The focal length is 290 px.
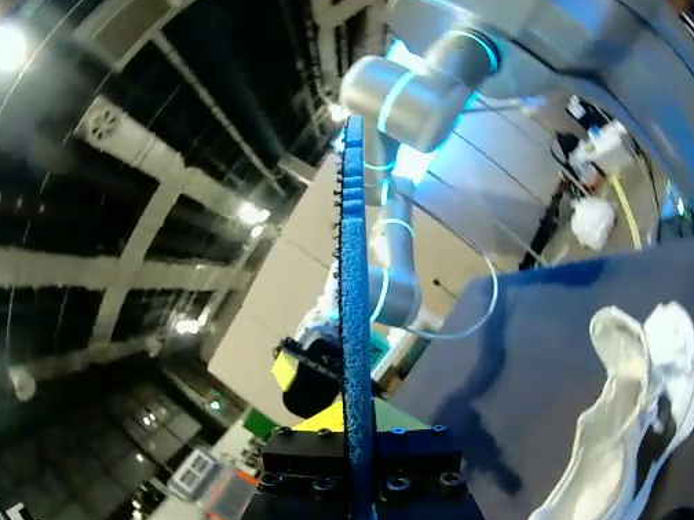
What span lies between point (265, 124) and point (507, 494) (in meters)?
6.029

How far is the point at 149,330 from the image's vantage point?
5.571 meters

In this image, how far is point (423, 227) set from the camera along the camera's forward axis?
2.197 m

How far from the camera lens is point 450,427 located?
53.2 centimetres

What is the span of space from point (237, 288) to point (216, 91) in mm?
4475

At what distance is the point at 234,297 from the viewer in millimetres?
6640

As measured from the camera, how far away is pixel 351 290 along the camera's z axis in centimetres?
8.5

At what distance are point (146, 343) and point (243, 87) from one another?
6.030m

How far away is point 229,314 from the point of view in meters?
6.631

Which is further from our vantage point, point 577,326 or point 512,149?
point 512,149

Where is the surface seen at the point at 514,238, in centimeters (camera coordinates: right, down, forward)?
(139.1, -20.7, 214.9)

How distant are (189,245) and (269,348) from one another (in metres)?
4.227

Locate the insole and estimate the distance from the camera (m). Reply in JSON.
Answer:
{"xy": [353, 296], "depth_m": 0.084}

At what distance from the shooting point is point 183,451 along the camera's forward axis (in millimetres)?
4934

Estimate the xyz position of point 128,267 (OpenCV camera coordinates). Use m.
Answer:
(-3.881, 0.023, 4.113)

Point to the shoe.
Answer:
[618,434]

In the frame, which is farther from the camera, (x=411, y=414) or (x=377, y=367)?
(x=377, y=367)

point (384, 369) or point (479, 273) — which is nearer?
point (384, 369)

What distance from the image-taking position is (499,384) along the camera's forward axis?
491 millimetres
